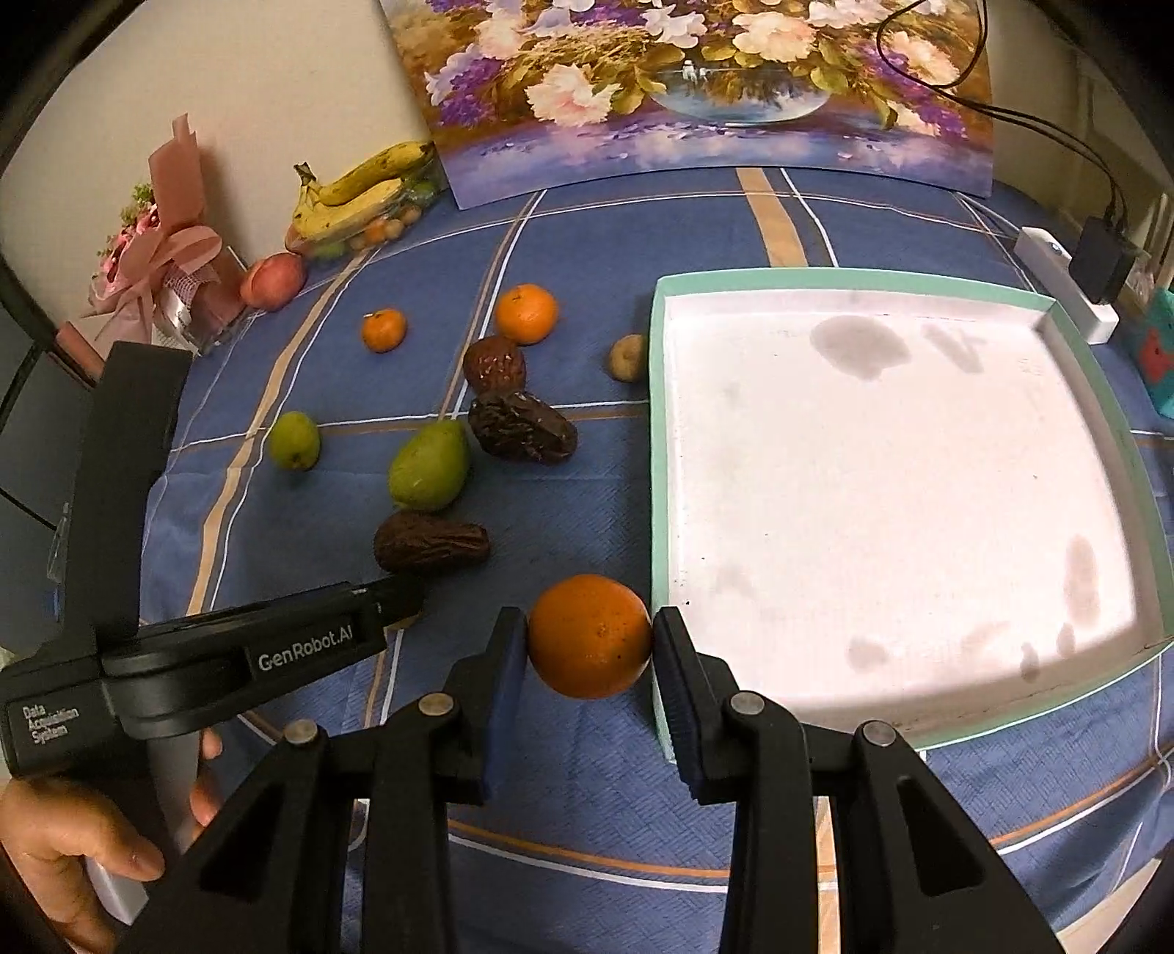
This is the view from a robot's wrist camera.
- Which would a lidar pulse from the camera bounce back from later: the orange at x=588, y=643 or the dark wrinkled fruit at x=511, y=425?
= the dark wrinkled fruit
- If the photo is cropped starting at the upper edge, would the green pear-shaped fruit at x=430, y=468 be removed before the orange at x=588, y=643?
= yes
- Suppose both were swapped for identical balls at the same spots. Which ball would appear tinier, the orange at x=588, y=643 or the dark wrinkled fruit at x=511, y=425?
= the dark wrinkled fruit
